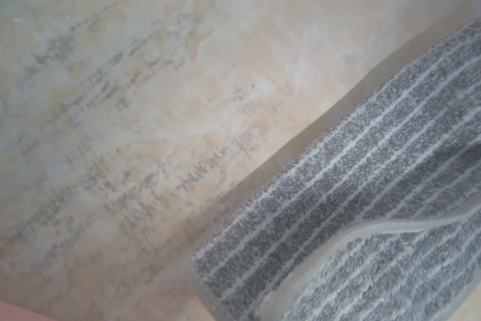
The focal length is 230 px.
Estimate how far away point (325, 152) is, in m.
0.15
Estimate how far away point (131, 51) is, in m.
0.15
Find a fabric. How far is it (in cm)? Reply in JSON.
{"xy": [356, 251], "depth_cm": 14.4}
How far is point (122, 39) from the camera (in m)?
0.15
